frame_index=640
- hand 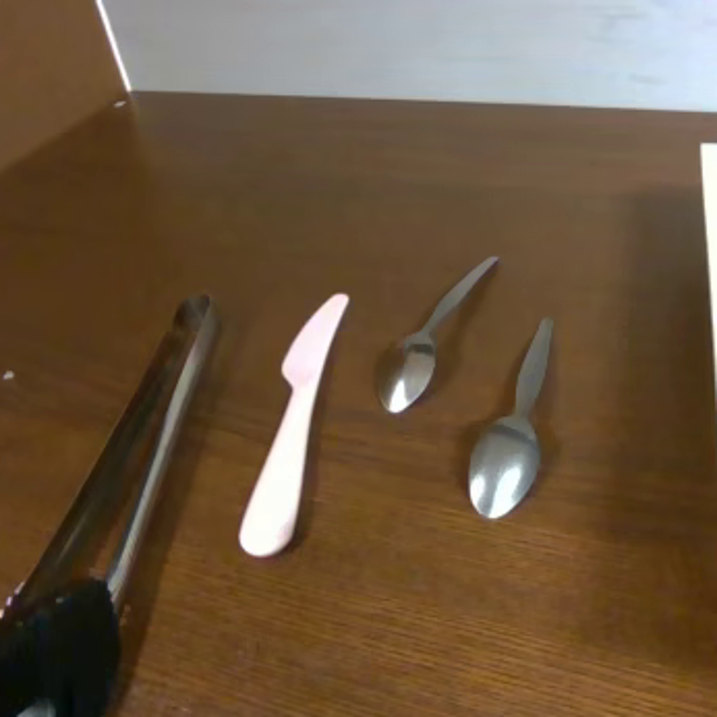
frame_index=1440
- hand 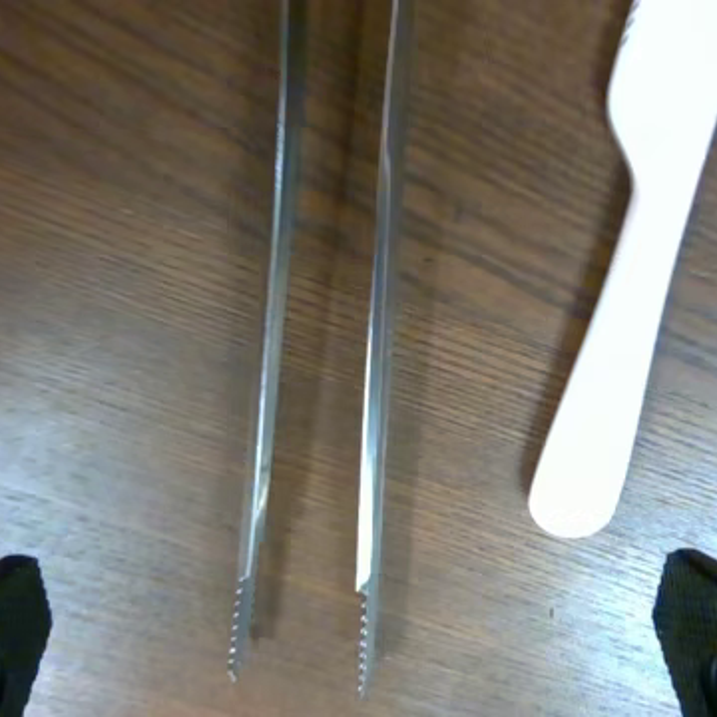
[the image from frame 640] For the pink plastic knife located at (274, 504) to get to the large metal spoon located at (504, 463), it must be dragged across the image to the right.
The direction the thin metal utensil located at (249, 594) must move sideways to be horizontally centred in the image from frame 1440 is right.
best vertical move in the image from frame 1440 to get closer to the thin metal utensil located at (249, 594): down
